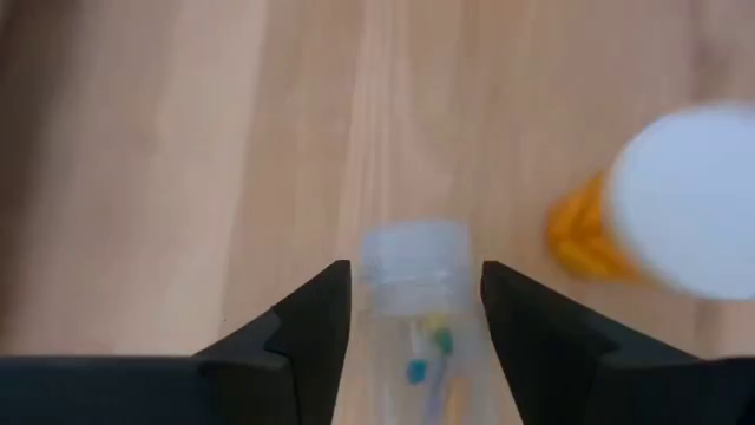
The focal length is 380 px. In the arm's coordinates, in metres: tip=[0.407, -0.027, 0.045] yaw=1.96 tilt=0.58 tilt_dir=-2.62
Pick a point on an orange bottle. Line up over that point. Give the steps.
Orange bottle: at (661, 213)
Going straight down, the gripper lands at: (415, 288)
Gap right in the image: about 0.054 m
Gap up in the image: about 0.013 m
Image right, in the arm's axes = (cos(yaw), sin(yaw)) = (cos(1.96), sin(1.96)) = (-0.379, 0.925)
Image up, in the arm's axes = (-sin(yaw), cos(yaw)) = (-0.925, -0.379)
Move = gap right * image right + gap up * image up = 0.054 * (-0.379, 0.925) + 0.013 * (-0.925, -0.379) = (-0.032, 0.045) m
New position = tip + move = (0.407, -0.027) + (-0.032, 0.045) = (0.375, 0.018) m
Length of the move = sqrt((-0.032)^2 + 0.045^2) = 0.055 m
Lined up before moving (within 0.02 m)? 0.055 >= 0.02, so no
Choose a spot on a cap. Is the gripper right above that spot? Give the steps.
Cap: at (412, 250)
Going straight down, the gripper lands at: (415, 288)
Gap right in the image: about -0.002 m
Gap up in the image: about 0.015 m
Image right, in the arm's axes = (cos(yaw), sin(yaw)) = (cos(1.96), sin(1.96)) = (-0.379, 0.925)
Image up, in the arm's axes = (-sin(yaw), cos(yaw)) = (-0.925, -0.379)
Move = gap right * image right + gap up * image up = -0.002 * (-0.379, 0.925) + 0.015 * (-0.925, -0.379) = (-0.013, -0.008) m
New position = tip + move = (0.407, -0.027) + (-0.013, -0.008) = (0.394, -0.035) m
Length of the move = sqrt((-0.013)^2 + (-0.008)^2) = 0.015 m
Lined up (within 0.02 m)? 0.015 < 0.02, so yes
